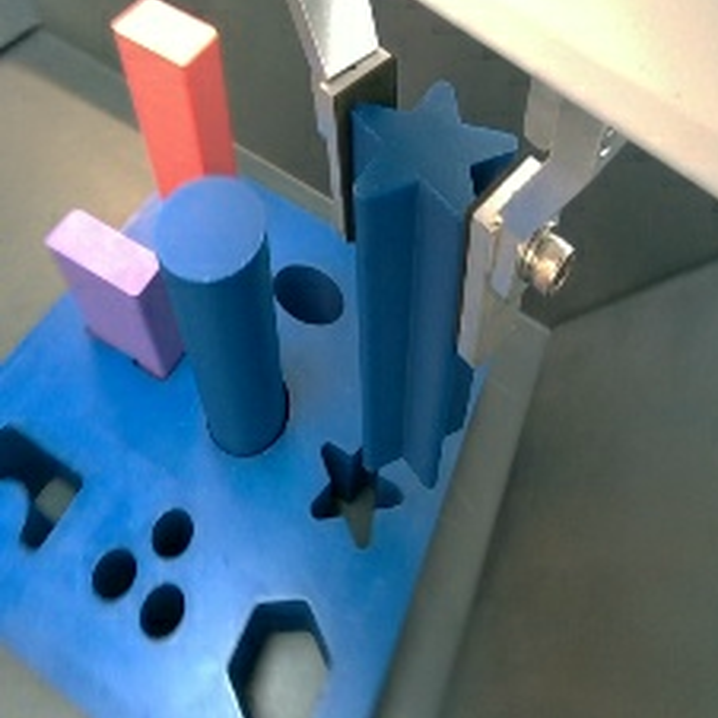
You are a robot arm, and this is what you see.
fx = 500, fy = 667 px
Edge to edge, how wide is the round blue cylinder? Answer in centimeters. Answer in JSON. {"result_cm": 3.4}
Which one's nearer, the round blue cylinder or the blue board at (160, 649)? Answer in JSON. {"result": "round blue cylinder"}
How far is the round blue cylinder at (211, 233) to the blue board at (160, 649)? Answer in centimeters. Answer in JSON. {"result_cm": 13.5}
